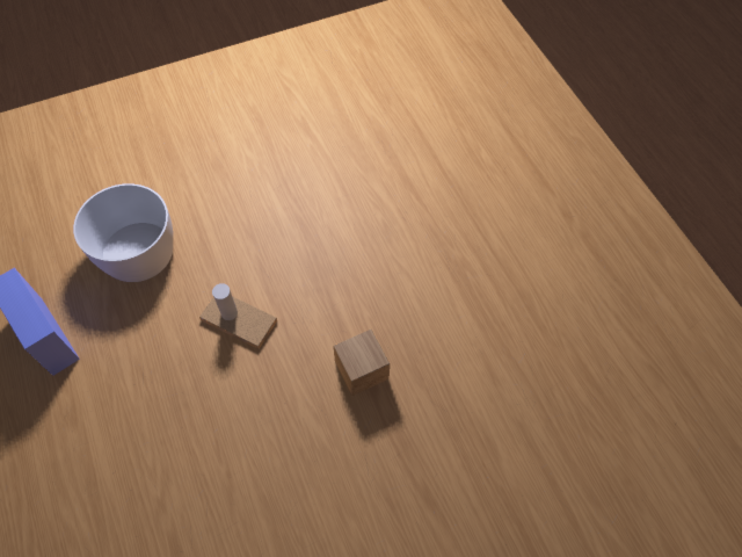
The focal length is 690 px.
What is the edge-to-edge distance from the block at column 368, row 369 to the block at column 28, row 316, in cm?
28.3 centimeters

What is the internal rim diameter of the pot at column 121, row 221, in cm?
10.0 centimeters

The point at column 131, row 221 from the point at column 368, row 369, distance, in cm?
36.0 centimeters

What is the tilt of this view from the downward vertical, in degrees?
29 degrees

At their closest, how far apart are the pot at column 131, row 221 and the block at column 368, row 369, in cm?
22.9 centimeters

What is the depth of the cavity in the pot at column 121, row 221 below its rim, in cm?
6.4 centimeters

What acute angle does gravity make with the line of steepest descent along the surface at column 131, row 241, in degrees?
90 degrees

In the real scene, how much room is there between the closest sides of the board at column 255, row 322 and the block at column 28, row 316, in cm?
13.7 centimeters

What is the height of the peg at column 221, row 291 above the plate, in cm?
5.2 centimeters

